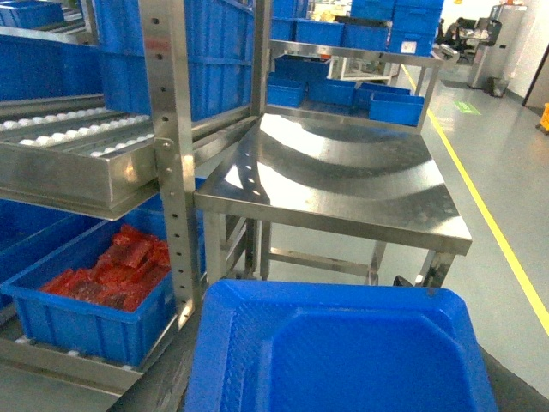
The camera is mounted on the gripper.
Depth check: is the bottom shelf at pixel column 60, row 360 in front of pixel column 255, row 75 from the camera's point of view? (Y/N)
Y
What's the range from the camera to pixel column 426, row 356 (inches)?
Estimated at 2.5 inches.
So how far away from us is pixel column 342, row 169 in this picture (inches)?
Around 34.6 inches.
From this vantage point, how far off is pixel column 105, row 16 (inches)?
Close to 35.8 inches.
I'm wondering how far pixel column 226, row 235 is from the bottom shelf at pixel column 60, row 360. Measure in inches.
Roughly 19.9 inches.
